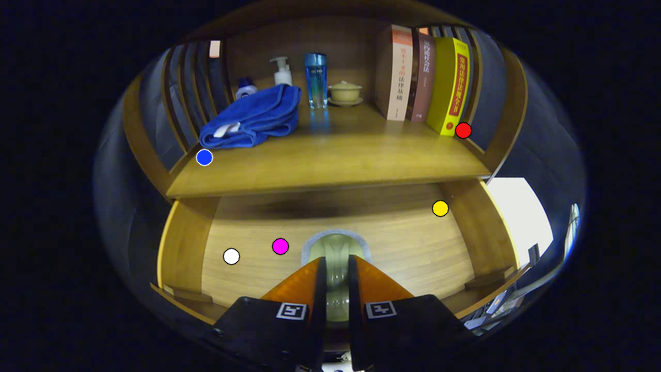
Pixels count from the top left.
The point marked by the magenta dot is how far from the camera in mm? 256
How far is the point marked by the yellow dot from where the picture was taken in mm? 295
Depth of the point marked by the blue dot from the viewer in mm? 240
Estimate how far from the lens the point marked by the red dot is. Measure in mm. 235
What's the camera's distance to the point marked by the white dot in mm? 239
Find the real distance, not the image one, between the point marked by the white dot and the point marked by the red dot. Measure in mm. 510
